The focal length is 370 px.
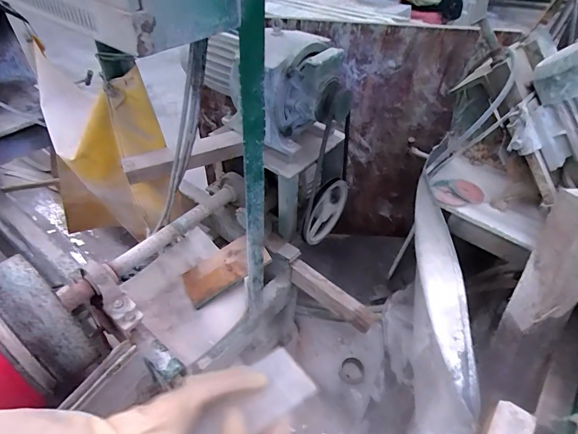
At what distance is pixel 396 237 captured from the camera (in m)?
1.680

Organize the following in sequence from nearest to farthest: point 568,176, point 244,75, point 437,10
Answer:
1. point 244,75
2. point 568,176
3. point 437,10

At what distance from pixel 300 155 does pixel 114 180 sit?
49.6 centimetres

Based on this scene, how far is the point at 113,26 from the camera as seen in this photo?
1.329 ft

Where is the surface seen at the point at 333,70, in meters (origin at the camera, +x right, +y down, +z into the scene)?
(0.101, -0.332, 0.839)

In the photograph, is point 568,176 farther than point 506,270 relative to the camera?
No

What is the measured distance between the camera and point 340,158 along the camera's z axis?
3.521 feet

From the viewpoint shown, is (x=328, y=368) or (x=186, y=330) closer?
(x=186, y=330)

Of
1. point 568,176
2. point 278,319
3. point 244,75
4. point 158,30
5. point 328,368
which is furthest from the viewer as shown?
point 328,368

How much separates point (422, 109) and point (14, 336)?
124.2cm

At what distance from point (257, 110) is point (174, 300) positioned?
2.107ft

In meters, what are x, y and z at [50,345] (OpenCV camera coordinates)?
(-0.408, 0.219, 0.630)

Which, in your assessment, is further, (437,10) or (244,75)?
(437,10)

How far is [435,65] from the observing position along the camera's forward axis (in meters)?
1.122

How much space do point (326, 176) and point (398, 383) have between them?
743 mm

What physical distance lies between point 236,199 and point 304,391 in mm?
664

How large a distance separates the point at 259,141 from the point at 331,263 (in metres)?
1.170

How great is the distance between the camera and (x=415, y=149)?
45.73 inches

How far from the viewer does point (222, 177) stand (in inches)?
40.94

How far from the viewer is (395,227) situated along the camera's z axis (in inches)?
67.46

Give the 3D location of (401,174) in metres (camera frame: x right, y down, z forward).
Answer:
(0.452, -0.172, 1.481)

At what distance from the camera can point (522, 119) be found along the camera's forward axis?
2.360 ft

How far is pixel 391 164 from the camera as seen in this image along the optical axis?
1.439 metres
